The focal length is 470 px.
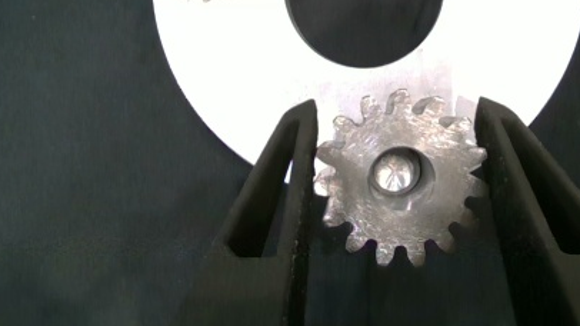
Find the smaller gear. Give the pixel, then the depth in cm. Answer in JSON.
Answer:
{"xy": [400, 182], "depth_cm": 10.8}

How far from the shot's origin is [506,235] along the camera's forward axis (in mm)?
92

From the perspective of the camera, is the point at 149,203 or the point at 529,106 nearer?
the point at 529,106

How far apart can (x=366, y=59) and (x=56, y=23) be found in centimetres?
11.0

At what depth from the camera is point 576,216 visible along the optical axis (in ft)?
0.259

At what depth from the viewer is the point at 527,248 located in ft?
0.264

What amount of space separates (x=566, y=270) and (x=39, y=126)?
7.07 inches

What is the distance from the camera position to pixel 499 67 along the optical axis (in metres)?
0.138

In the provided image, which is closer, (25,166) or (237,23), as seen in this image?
(237,23)

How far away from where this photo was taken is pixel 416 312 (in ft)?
0.555

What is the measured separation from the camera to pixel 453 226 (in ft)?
0.513

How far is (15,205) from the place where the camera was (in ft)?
0.634

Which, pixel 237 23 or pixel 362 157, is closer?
pixel 362 157

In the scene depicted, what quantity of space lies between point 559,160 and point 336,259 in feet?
0.279

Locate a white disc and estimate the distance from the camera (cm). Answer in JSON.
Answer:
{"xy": [517, 36], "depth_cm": 13.5}

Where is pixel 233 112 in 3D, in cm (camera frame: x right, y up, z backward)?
(-1.8, 1.7, -15.9)

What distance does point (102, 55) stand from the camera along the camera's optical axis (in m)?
0.172

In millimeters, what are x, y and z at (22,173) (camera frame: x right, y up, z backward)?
(-100, -4, -190)

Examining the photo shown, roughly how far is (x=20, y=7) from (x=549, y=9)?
180 mm
